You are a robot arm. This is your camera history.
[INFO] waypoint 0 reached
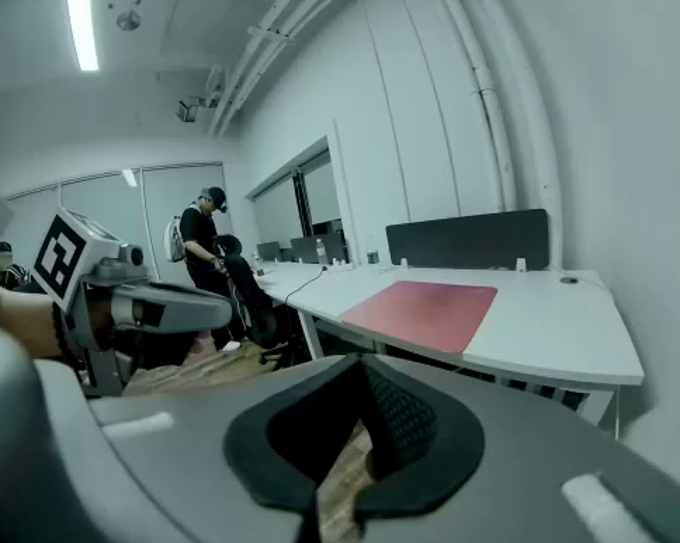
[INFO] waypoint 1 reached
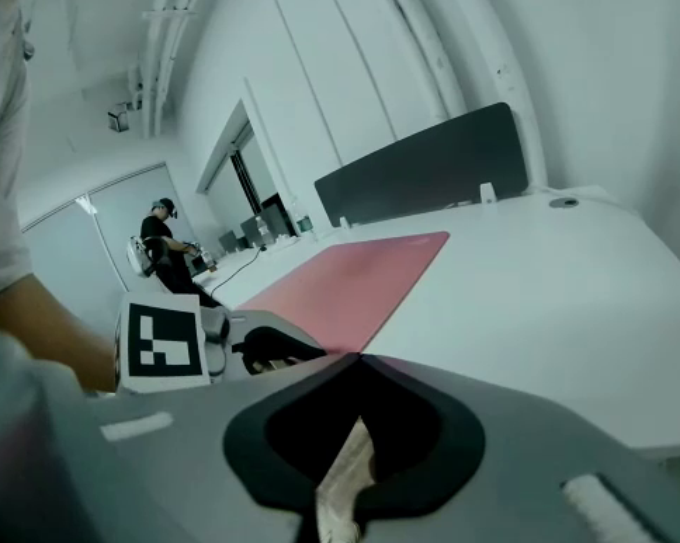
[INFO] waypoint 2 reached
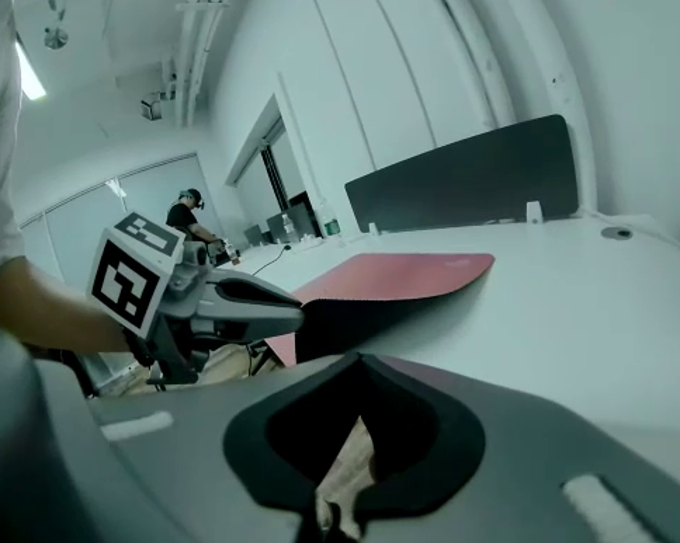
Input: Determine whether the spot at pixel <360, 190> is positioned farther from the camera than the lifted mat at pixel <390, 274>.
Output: Yes
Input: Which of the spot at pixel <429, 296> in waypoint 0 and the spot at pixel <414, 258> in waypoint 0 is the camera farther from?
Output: The spot at pixel <414, 258> in waypoint 0 sits farther back.
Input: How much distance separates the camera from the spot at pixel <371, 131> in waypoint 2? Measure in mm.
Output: Maybe 770 millimetres.
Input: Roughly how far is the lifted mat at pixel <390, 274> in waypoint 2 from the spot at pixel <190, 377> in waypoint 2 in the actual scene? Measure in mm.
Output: Somewhere around 404 millimetres.
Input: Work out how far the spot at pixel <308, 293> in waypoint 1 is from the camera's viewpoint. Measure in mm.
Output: 458 millimetres.
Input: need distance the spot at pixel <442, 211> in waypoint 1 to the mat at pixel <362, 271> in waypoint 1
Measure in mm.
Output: Looks like 366 millimetres.
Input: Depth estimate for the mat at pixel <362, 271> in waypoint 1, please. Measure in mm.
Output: That's 445 millimetres.
